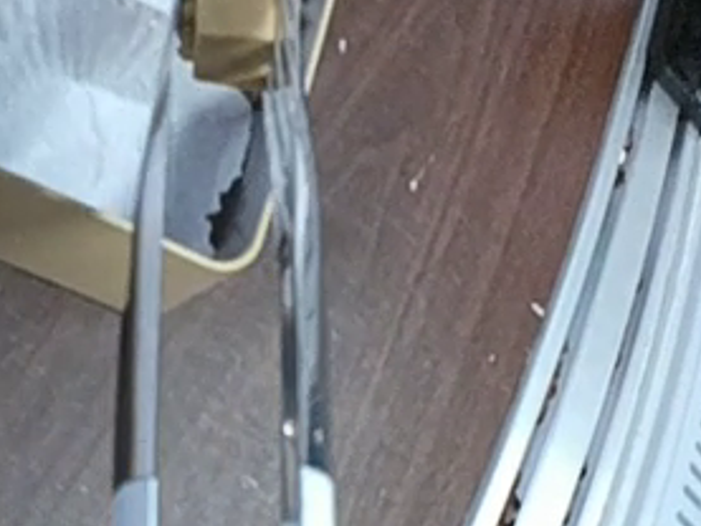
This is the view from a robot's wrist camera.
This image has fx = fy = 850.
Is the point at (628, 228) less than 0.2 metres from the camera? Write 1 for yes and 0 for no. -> 0
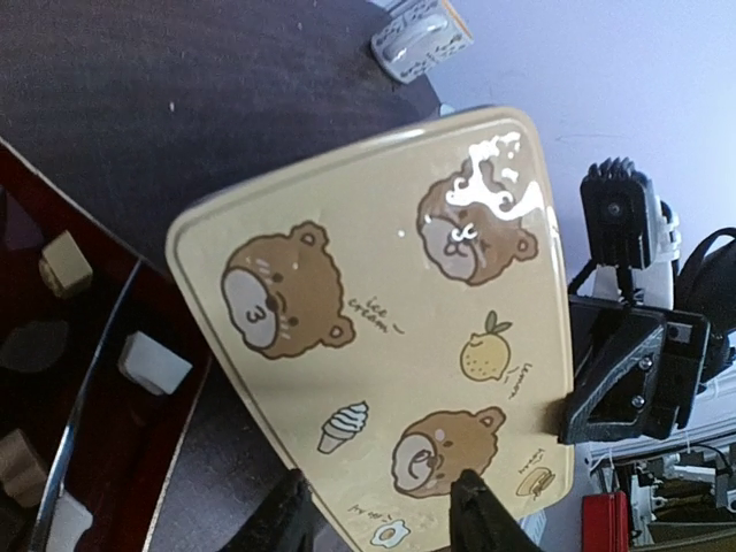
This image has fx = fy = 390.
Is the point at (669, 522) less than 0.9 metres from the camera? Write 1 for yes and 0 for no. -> 0
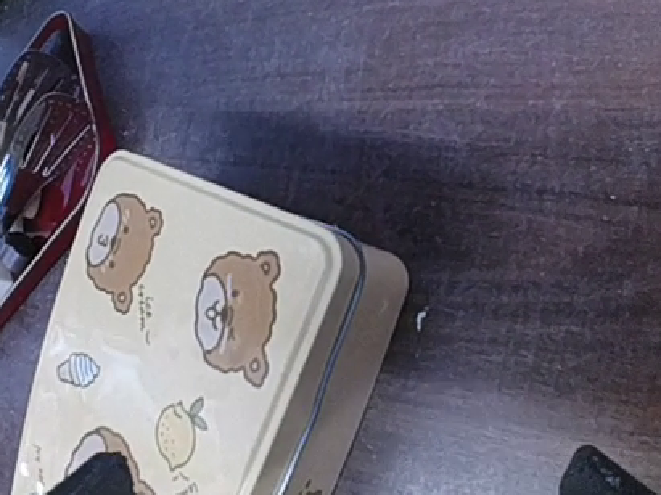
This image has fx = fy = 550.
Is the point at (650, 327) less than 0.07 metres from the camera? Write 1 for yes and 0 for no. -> 0
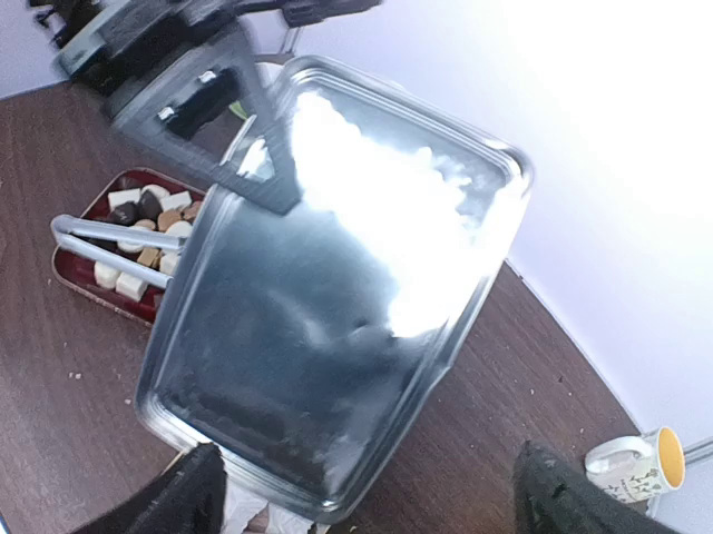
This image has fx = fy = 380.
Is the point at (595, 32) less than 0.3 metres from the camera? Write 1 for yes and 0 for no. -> 0
